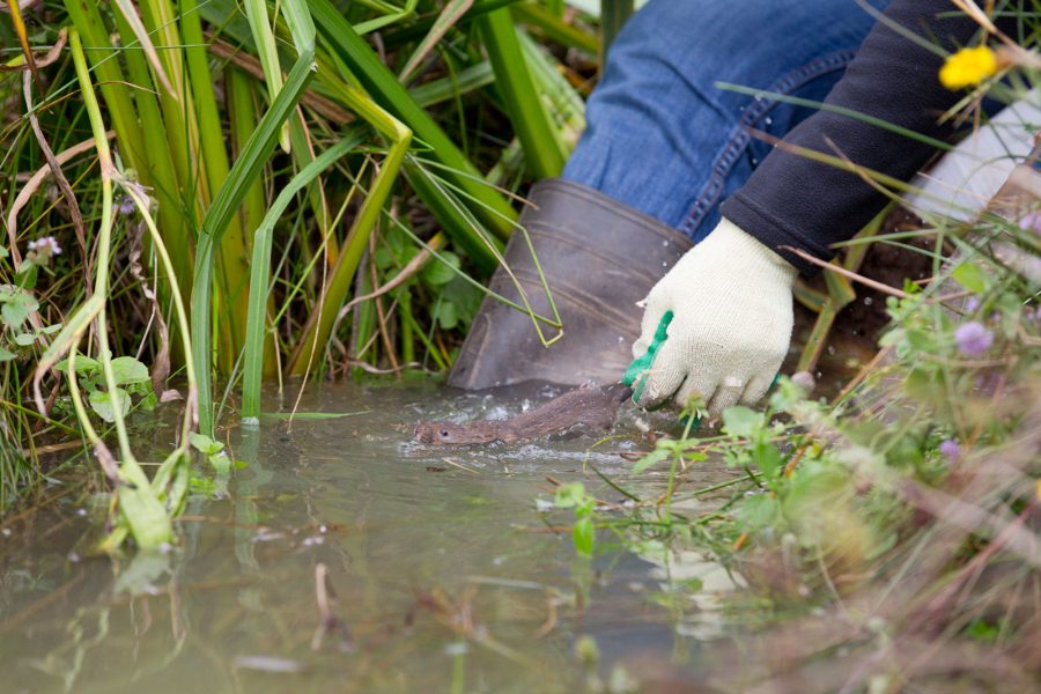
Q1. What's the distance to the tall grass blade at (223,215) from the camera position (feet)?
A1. 4.0

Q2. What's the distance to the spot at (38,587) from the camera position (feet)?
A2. 3.3

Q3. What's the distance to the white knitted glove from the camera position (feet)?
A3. 4.2

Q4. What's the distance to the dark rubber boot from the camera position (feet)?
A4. 5.0

